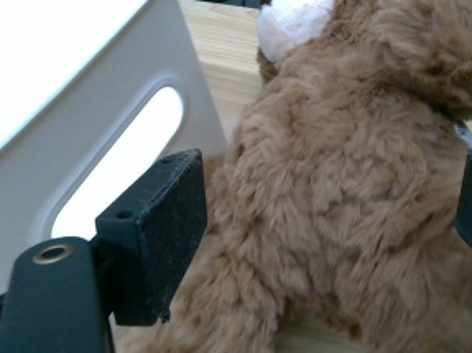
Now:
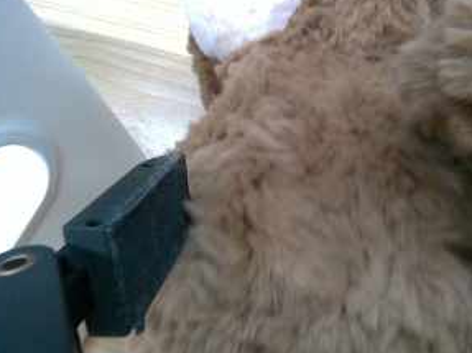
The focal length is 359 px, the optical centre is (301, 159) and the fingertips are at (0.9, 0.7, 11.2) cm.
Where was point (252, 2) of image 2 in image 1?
[299, 19]
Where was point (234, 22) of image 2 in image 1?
[287, 33]
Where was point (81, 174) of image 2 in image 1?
[198, 120]
